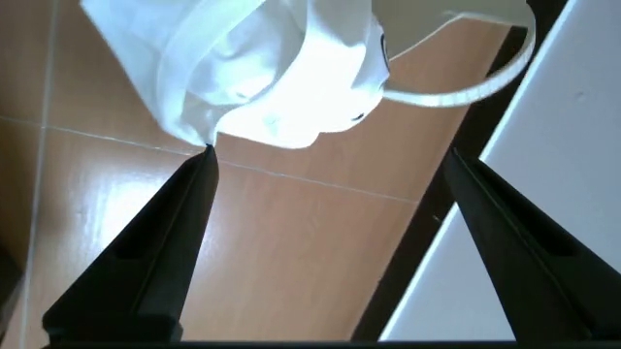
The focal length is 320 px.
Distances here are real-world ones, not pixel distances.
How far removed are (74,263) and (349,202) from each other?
58.7 centimetres

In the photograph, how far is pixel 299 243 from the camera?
0.773 metres

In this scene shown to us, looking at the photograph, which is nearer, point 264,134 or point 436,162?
point 264,134

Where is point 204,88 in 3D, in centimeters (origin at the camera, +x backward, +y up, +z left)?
(-26.9, 7.4, 9.0)

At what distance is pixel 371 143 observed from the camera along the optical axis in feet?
2.392

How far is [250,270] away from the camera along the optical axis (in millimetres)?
755

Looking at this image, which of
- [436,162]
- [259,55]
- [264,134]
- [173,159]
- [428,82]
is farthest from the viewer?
[436,162]

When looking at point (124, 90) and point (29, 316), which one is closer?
point (124, 90)

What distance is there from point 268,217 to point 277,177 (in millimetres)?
98

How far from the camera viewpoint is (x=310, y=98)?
254mm

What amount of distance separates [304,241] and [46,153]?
535mm

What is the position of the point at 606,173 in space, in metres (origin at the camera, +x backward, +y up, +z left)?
(-0.528, 0.005, -0.500)

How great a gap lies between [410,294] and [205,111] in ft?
2.523

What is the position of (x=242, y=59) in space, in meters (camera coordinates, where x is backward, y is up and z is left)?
(-0.235, 0.087, 0.050)

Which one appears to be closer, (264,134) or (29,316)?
(264,134)

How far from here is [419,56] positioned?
2.199ft

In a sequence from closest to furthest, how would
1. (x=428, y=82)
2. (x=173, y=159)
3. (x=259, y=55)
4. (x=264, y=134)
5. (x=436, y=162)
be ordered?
(x=259, y=55) → (x=264, y=134) → (x=173, y=159) → (x=428, y=82) → (x=436, y=162)

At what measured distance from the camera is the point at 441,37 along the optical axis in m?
0.667

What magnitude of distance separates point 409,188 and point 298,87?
0.647m

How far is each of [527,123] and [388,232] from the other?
41.3cm

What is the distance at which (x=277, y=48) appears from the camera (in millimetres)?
230

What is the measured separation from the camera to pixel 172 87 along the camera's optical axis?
279mm

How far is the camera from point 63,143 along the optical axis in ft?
1.708
